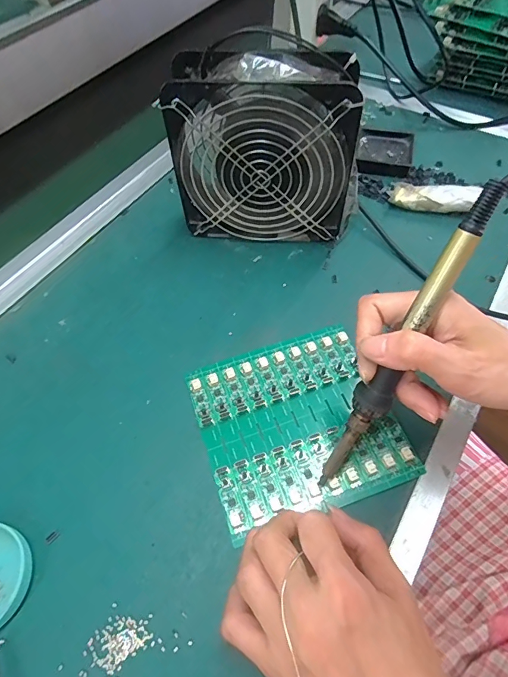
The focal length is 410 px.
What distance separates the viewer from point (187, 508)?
28.2 centimetres

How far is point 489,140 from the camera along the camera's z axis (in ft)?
1.622

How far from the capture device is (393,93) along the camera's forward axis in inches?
21.61

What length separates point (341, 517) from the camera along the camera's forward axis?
0.246 m

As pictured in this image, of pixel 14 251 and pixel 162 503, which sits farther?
pixel 14 251

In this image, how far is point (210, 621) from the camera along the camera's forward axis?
0.247 m

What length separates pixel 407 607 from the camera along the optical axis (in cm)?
21.5

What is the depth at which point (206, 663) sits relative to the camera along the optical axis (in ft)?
0.773

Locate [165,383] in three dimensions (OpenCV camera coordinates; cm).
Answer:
(-7.2, 3.6, 33.4)

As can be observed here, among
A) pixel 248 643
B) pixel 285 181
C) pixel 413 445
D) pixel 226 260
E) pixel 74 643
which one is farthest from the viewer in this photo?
pixel 226 260

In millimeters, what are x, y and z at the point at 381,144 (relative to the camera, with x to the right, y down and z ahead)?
(150, -228, 486)

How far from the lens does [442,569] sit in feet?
1.361

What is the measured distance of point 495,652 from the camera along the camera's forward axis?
335 millimetres

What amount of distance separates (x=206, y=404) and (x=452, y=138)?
1.425 feet

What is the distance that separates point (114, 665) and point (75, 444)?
140 mm

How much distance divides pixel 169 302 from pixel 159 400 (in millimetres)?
95

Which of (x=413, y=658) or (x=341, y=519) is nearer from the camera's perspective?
(x=413, y=658)

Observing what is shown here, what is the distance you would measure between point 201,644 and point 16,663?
0.354 ft

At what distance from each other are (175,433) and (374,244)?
0.261m

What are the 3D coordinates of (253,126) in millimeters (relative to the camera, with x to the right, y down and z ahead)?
(0, -164, 319)

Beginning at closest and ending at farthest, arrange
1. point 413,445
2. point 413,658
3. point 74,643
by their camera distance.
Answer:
point 413,658, point 74,643, point 413,445

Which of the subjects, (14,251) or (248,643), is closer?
(248,643)

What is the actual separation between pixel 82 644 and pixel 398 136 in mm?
554
